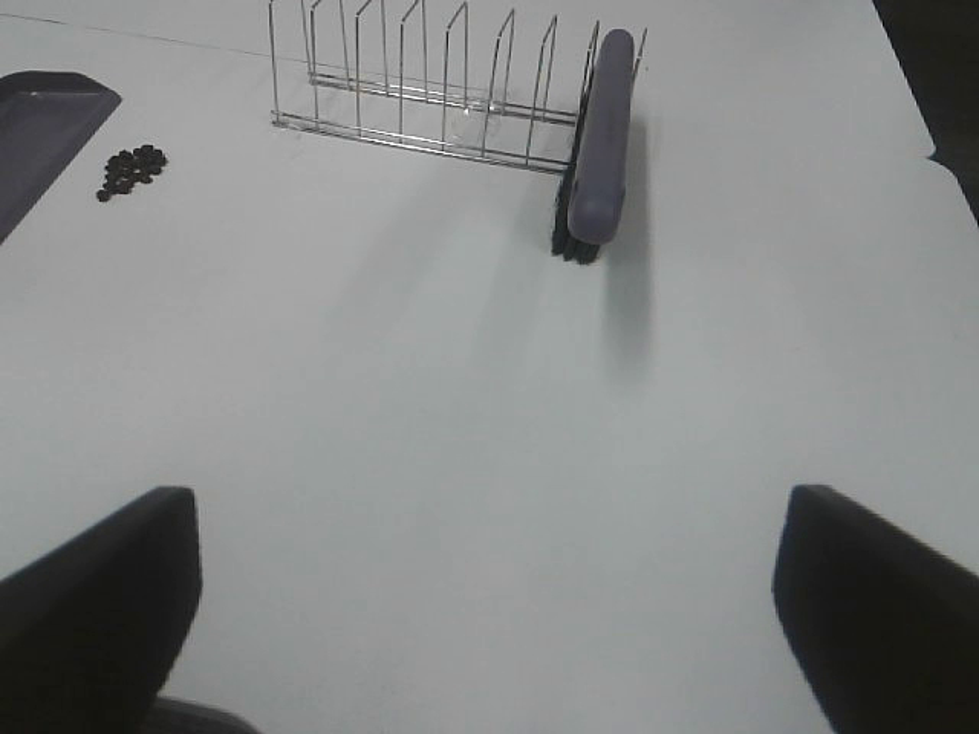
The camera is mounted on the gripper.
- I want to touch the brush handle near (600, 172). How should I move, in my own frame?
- Right by 6.4 cm, up by 1.2 cm, forward by 30.2 cm
